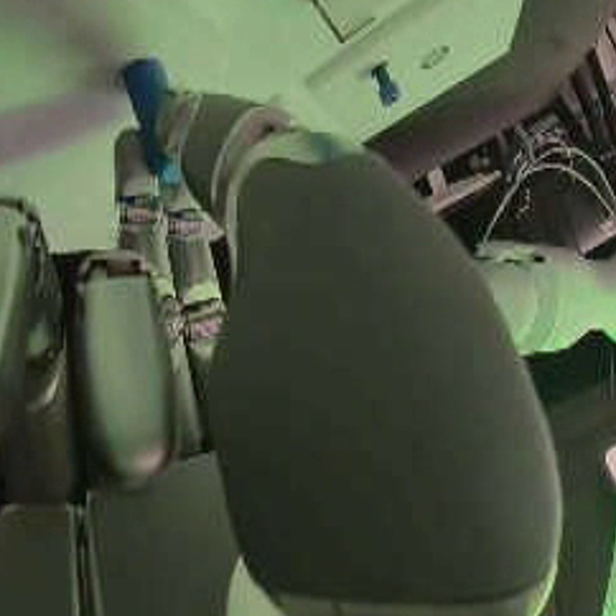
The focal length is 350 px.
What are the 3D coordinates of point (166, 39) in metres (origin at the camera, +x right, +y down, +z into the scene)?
(-0.054, -0.083, 0.108)

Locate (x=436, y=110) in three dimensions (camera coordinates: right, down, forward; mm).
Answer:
(148, -171, 344)

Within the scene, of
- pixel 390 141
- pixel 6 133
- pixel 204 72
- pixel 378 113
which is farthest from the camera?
pixel 390 141

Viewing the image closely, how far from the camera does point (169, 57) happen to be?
11.7 cm

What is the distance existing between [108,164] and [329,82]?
0.138 metres

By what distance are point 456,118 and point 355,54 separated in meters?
0.297

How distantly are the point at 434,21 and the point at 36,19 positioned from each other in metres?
0.202

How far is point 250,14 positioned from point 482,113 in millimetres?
437

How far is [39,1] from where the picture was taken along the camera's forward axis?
63 mm

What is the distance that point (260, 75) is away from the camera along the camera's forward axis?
0.525 feet

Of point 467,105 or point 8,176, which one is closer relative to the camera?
point 8,176

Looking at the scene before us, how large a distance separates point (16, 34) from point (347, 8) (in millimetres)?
122

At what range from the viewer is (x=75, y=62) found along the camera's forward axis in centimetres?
9.1

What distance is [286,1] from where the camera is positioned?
12.1 centimetres

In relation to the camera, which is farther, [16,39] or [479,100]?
[479,100]

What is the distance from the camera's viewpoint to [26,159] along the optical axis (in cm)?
11.8

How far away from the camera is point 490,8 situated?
18.4cm

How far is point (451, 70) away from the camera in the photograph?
0.826 ft

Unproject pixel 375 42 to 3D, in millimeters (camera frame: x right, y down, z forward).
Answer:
(41, -117, 167)

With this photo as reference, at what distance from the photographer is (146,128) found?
107mm

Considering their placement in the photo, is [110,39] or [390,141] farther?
[390,141]

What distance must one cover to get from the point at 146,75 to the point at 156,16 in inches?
0.71

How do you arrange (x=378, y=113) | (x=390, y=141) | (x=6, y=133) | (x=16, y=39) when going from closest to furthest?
(x=16, y=39)
(x=6, y=133)
(x=378, y=113)
(x=390, y=141)
